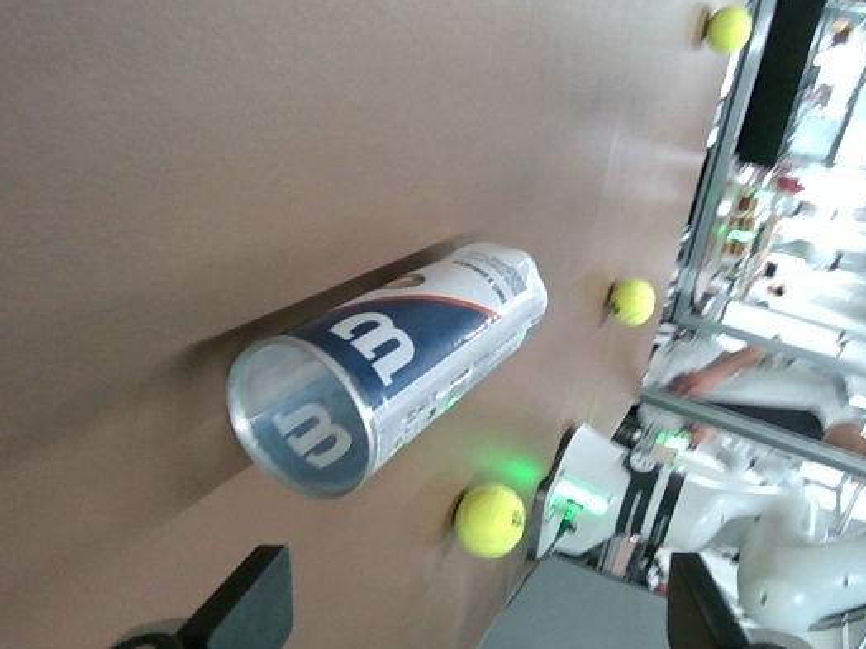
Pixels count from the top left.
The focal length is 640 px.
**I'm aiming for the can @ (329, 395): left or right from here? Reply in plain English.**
Should be left.

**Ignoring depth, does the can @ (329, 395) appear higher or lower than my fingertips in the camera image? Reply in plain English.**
The can @ (329, 395) is higher in the camera image.

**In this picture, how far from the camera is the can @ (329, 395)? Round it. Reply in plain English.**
About 10 inches from the camera.

